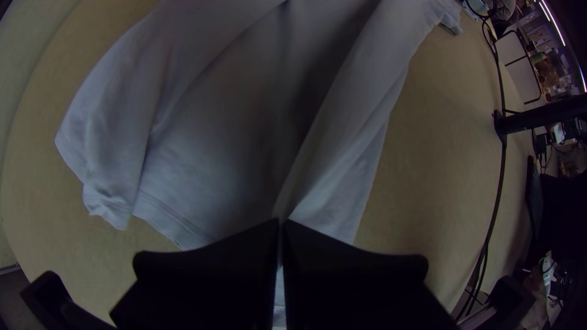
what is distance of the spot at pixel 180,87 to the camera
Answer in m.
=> 0.148 meters
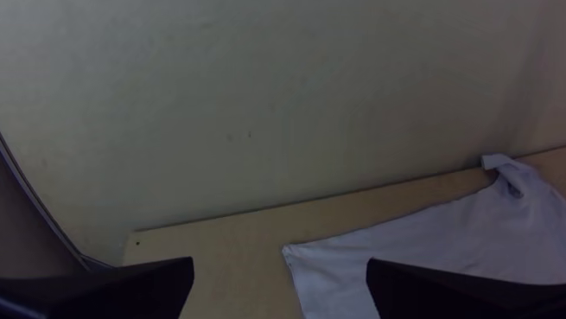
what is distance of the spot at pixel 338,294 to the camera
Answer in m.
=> 0.371 meters
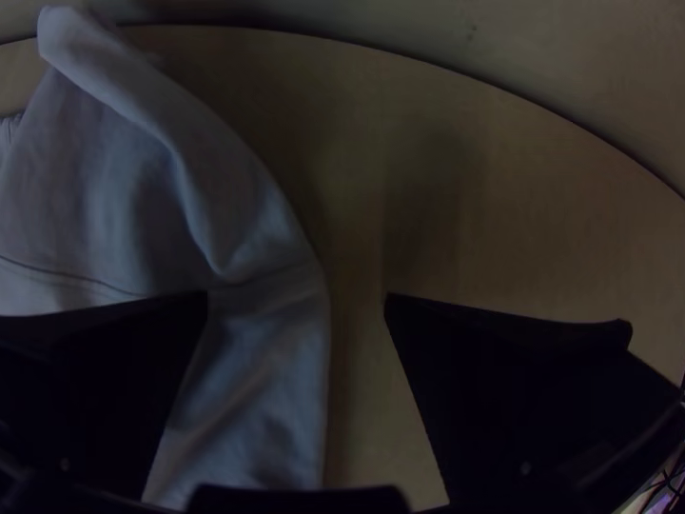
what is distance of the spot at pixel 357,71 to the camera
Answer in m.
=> 0.124 meters
